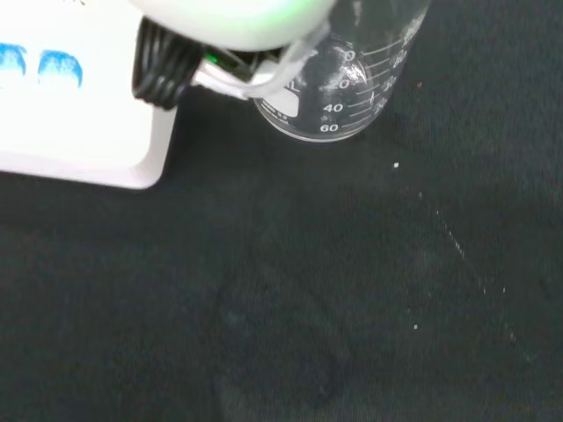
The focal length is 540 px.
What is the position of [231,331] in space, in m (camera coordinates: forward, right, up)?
(0.160, -0.016, -0.036)

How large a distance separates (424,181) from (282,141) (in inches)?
1.99

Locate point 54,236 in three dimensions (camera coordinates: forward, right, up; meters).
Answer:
(0.167, -0.071, -0.008)

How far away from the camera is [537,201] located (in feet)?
0.604

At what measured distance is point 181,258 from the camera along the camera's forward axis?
0.550 feet

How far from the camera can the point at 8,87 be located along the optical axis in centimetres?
15.4

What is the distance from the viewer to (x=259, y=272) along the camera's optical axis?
16.8cm

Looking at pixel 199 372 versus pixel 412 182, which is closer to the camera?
pixel 199 372

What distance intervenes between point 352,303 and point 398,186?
0.145 feet

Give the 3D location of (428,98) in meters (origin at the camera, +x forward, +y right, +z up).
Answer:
(0.197, 0.053, 0.042)

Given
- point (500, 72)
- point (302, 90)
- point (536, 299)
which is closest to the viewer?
point (302, 90)

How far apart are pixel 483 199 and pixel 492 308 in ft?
0.123

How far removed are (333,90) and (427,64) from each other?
7.4 cm

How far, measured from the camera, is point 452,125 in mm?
194

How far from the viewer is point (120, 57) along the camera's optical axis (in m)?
0.155

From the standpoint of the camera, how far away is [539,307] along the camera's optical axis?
170 mm

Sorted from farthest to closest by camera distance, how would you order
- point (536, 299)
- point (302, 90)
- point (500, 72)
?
point (500, 72)
point (536, 299)
point (302, 90)

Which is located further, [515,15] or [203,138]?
[515,15]

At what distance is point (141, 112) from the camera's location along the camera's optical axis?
15.7 centimetres

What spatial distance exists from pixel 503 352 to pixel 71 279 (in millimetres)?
132

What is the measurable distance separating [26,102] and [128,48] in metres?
0.033

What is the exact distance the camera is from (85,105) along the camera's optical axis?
0.510 feet
